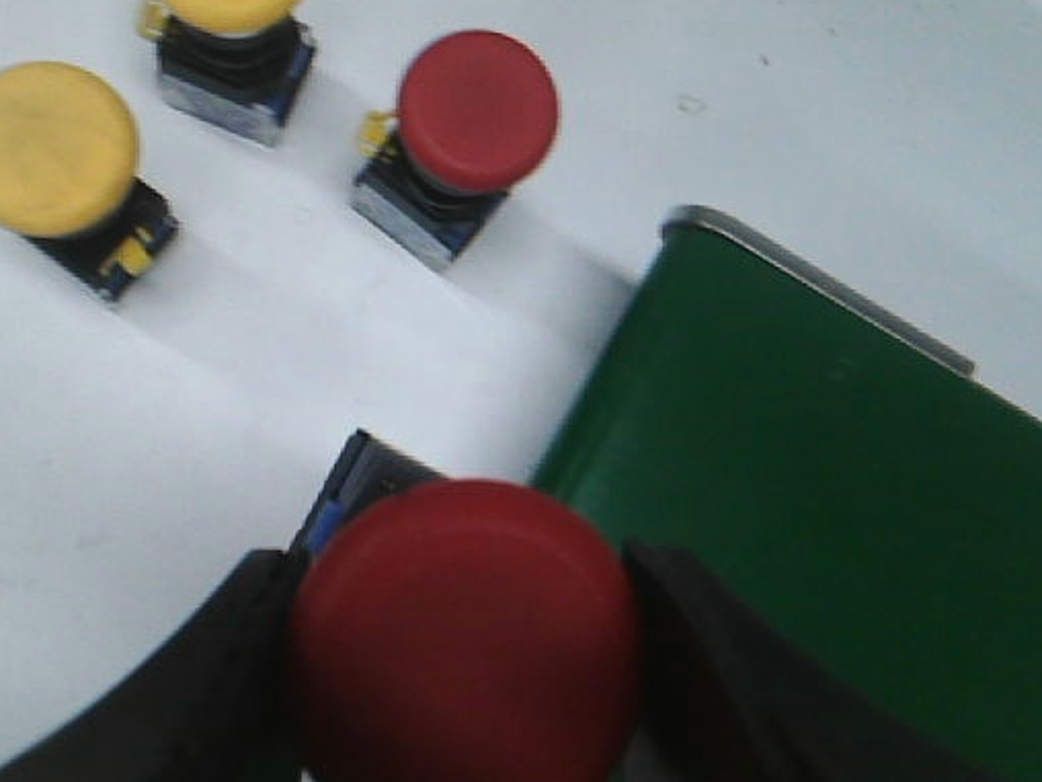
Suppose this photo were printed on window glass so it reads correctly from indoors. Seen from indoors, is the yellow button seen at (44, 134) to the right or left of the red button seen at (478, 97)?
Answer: left
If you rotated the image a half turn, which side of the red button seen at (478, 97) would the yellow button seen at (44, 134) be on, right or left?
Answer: right
